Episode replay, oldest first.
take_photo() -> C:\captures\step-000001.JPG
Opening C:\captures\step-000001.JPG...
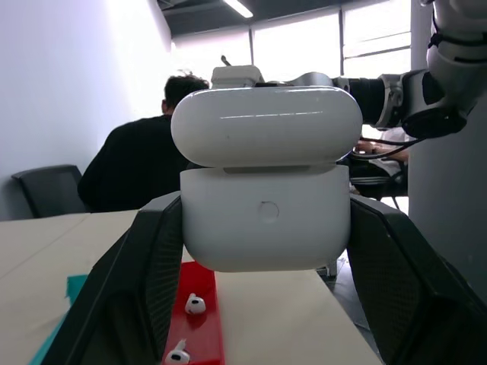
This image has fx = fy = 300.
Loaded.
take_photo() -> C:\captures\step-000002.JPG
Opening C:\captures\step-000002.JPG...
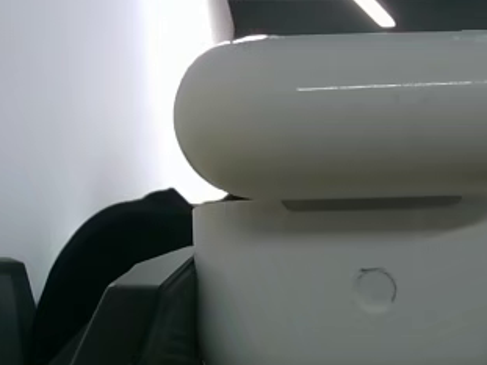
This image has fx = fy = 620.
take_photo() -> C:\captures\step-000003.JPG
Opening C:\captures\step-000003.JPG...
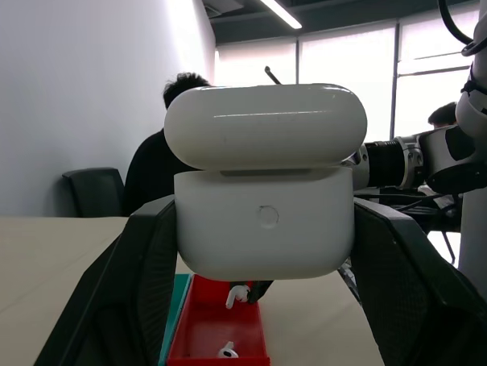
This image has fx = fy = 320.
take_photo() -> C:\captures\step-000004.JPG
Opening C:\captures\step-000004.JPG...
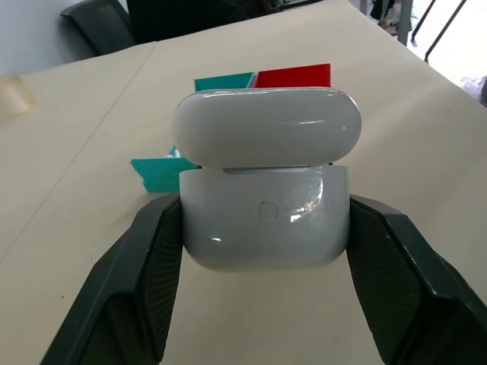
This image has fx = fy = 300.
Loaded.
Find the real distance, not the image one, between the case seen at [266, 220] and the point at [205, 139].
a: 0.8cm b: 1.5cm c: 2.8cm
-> c
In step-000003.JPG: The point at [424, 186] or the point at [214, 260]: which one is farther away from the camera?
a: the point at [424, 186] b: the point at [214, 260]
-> a
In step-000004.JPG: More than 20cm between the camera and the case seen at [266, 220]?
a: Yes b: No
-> b
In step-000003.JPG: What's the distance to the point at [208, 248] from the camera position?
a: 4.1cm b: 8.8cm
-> b
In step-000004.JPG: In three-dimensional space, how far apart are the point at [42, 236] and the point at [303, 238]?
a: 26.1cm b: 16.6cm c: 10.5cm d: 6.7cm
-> a
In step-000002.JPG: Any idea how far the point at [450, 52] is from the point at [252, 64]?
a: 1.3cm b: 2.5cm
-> b
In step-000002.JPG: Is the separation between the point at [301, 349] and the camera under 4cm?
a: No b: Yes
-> a
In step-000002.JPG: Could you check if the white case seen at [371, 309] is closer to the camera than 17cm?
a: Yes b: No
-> a
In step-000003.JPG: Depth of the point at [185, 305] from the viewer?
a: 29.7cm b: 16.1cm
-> a
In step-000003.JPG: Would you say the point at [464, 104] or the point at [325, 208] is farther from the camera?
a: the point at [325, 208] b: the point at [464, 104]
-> b
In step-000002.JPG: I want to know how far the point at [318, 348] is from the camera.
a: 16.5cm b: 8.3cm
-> b
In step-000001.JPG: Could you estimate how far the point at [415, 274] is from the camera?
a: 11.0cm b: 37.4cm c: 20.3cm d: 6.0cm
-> d
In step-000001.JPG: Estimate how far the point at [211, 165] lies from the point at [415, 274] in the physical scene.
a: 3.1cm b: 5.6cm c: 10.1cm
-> b
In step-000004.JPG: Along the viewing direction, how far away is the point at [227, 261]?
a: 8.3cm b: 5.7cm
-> a
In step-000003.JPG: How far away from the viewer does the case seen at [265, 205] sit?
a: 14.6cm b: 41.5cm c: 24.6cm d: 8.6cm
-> d
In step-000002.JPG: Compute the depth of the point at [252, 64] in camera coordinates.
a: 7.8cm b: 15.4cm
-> a
